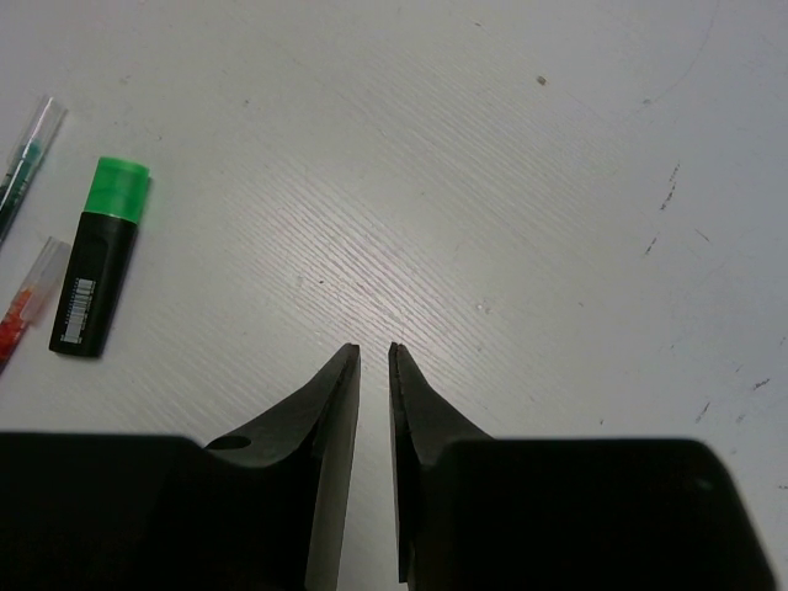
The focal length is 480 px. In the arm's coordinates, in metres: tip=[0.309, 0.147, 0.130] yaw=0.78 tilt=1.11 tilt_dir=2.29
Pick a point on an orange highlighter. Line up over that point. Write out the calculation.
Orange highlighter: at (47, 271)
Where the gripper would land: (356, 380)
Gap right in the image ≈ -0.163 m
Gap up in the image ≈ 0.051 m
Image right, in the arm's axes = (cos(yaw), sin(yaw)) = (cos(0.78), sin(0.78)) = (0.711, 0.703)
Image up, in the arm's axes = (-sin(yaw), cos(yaw)) = (-0.703, 0.711)
Move = gap right × image right + gap up × image up = -0.163 × (0.711, 0.703) + 0.051 × (-0.703, 0.711) = (-0.152, -0.078) m
Goal = tip + move = (0.309, 0.147) + (-0.152, -0.078) = (0.157, 0.069) m
Distance to move = √((-0.152)² + (-0.078)²) = 0.171 m
Lined up before moving (within 0.02 m)? 0.171 ≥ 0.02, so no
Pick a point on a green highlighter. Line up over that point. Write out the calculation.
Green highlighter: at (111, 218)
Where the gripper would land: (356, 380)
Gap right in the image ≈ -0.131 m
Gap up in the image ≈ 0.078 m
Image right, in the arm's axes = (cos(yaw), sin(yaw)) = (cos(0.78), sin(0.78)) = (0.711, 0.703)
Image up, in the arm's axes = (-sin(yaw), cos(yaw)) = (-0.703, 0.711)
Move = gap right × image right + gap up × image up = -0.131 × (0.711, 0.703) + 0.078 × (-0.703, 0.711) = (-0.148, -0.037) m
Goal = tip + move = (0.309, 0.147) + (-0.148, -0.037) = (0.161, 0.110) m
Distance to move = √((-0.148)² + (-0.037)²) = 0.153 m
Lined up before moving (within 0.02 m)? 0.153 ≥ 0.02, so no
